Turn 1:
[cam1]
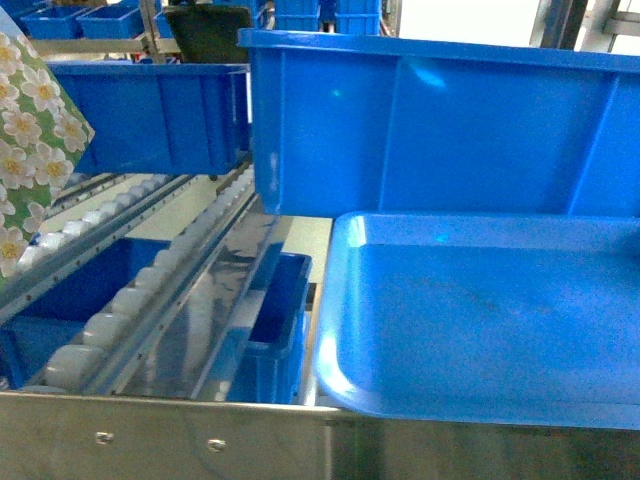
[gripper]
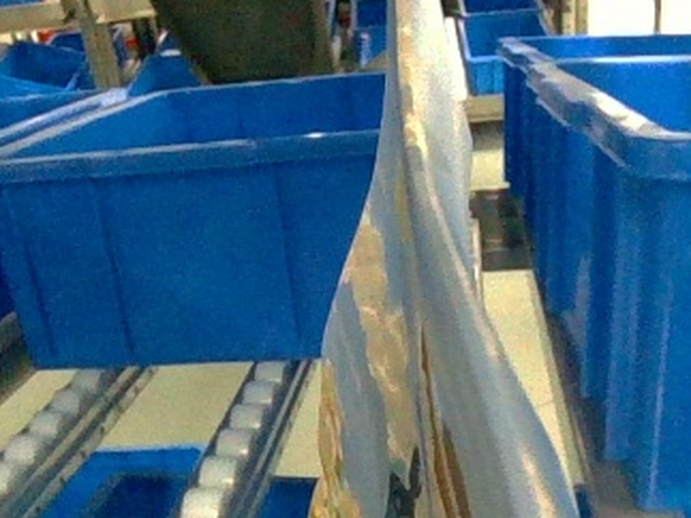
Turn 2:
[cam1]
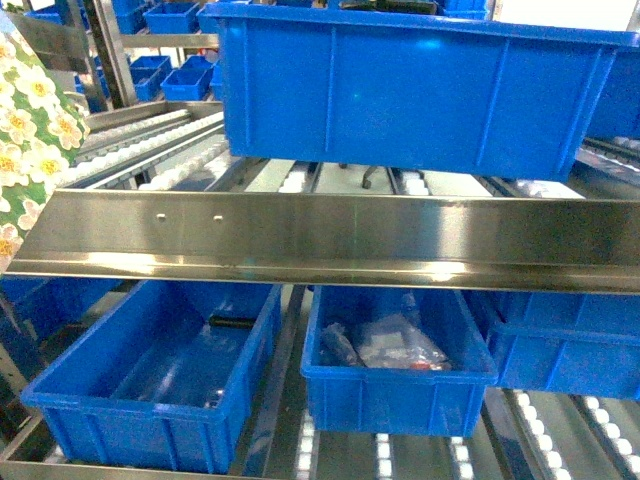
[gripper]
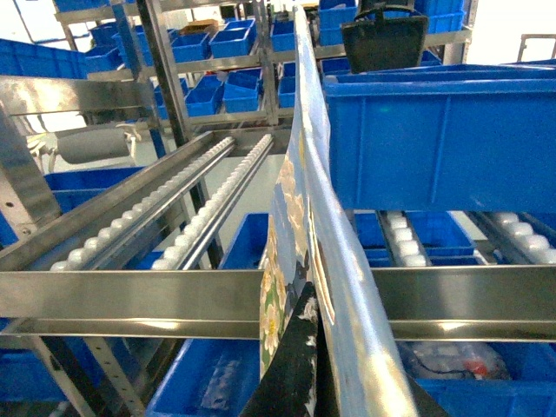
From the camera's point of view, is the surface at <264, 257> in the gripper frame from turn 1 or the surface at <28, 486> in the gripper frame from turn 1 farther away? The surface at <264, 257> in the gripper frame from turn 1 is further.
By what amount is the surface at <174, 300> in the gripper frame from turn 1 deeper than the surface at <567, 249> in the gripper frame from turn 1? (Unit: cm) Roughly 12.6cm farther from the camera.
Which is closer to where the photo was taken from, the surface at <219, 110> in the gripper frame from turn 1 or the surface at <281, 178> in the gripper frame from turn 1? That's the surface at <281, 178> in the gripper frame from turn 1.
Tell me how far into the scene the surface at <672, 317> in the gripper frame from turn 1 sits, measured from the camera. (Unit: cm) The camera is 35.3cm from the surface at <672, 317> in the gripper frame from turn 1.
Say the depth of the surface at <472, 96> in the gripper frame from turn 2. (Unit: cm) Roughly 43.2cm from the viewpoint.
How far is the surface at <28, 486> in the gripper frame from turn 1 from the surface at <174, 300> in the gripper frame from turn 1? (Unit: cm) Approximately 17.7cm.
